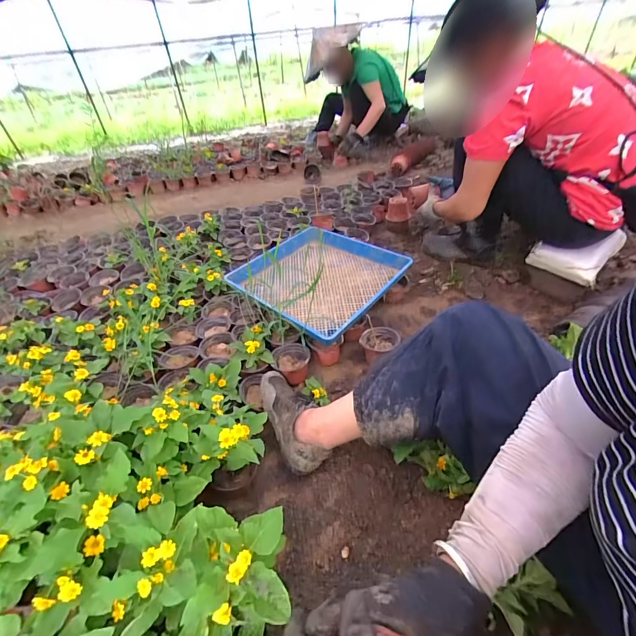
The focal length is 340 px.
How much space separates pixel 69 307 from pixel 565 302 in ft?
5.105

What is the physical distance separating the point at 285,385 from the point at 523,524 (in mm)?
544

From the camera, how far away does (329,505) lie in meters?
0.647

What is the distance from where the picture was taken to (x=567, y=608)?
482 mm

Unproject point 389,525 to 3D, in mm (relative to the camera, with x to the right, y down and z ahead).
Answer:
(127, 370, 609)

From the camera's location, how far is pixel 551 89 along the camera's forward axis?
78.4 centimetres

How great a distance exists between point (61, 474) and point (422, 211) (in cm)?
120.7

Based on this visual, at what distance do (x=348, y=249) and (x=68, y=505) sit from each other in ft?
3.255

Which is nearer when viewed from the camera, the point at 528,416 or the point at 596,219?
the point at 528,416

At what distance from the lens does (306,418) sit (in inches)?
26.93

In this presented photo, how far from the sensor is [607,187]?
83.3 centimetres

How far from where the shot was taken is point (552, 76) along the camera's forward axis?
785mm

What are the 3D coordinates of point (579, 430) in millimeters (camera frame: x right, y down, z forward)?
(259, 111, 338)

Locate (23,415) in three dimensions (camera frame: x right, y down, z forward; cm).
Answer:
(-70.1, 23.2, 81.6)

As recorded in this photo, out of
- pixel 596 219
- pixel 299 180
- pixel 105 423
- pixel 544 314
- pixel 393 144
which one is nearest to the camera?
pixel 105 423

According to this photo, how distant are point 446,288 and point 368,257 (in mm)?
269

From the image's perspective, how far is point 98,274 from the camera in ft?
4.078

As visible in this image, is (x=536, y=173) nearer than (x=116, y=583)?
No

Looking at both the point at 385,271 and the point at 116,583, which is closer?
the point at 116,583

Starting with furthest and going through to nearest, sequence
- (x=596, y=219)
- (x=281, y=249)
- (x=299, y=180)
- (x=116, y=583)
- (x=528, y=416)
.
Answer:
1. (x=299, y=180)
2. (x=281, y=249)
3. (x=596, y=219)
4. (x=116, y=583)
5. (x=528, y=416)

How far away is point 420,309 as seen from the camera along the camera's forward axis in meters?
1.070

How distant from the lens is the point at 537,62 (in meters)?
0.791

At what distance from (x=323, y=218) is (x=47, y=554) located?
122.2 centimetres
